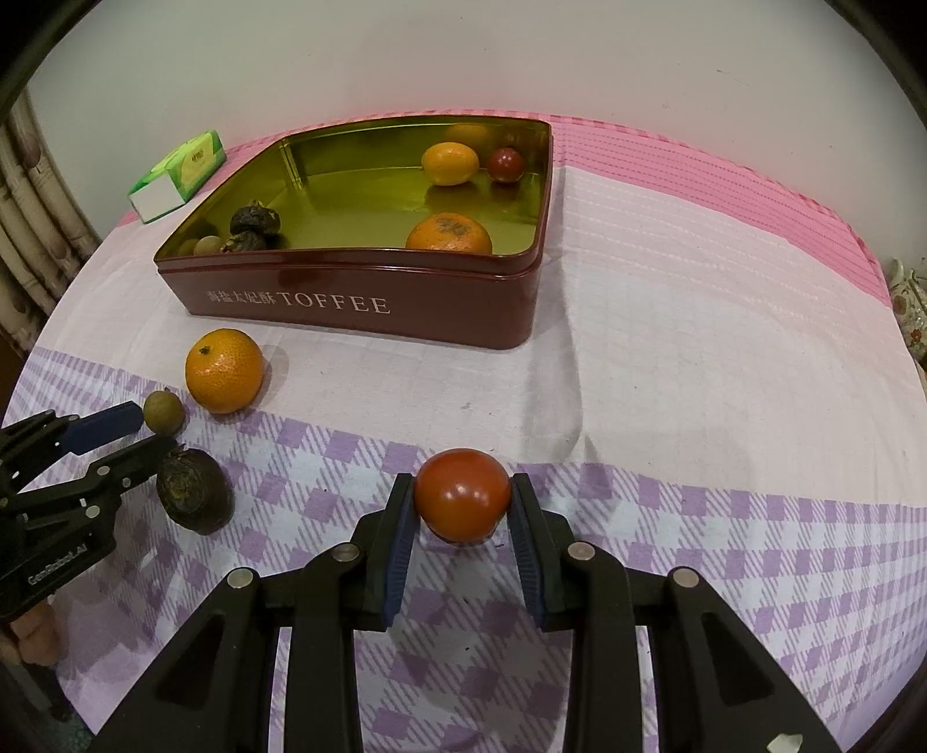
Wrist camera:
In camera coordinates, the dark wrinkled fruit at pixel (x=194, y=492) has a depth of 0.111 metres.
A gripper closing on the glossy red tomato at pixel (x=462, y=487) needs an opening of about 0.029 metres.
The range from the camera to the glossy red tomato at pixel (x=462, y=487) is 0.102 metres.
